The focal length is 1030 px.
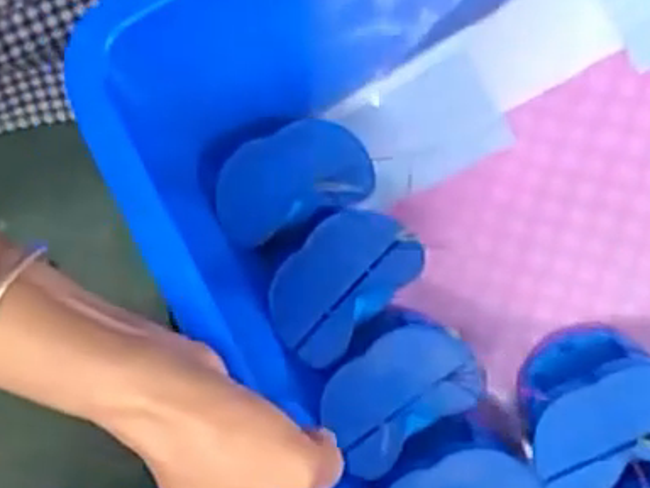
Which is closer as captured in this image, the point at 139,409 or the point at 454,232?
the point at 139,409

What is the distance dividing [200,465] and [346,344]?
236mm

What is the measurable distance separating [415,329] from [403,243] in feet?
0.167

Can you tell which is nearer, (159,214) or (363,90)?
(159,214)

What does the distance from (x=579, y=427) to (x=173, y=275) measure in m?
0.270

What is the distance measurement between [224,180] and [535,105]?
20.4 centimetres

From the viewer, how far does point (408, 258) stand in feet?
2.017

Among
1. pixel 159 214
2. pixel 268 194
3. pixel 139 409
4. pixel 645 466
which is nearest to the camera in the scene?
pixel 139 409

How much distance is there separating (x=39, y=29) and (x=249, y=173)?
6.48 inches

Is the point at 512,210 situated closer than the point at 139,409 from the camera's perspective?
No

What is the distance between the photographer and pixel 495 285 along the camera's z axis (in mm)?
667

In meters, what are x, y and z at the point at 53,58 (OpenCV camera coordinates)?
(-0.183, -0.125, 0.677)

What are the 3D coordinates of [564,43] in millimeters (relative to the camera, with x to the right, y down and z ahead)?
(148, -126, 660)

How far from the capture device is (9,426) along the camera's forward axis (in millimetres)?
1213

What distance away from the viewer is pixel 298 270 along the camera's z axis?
0.618 m

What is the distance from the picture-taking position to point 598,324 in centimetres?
64.9

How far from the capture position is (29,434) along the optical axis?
1207mm

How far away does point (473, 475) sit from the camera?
59.9 cm

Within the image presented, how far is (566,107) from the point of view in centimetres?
66.2

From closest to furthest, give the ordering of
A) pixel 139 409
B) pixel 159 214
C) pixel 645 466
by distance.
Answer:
pixel 139 409 → pixel 159 214 → pixel 645 466

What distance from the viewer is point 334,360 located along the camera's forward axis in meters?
0.611

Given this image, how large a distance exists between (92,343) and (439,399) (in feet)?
0.891

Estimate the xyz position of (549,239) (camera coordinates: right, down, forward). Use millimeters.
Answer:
(139, -3, 665)
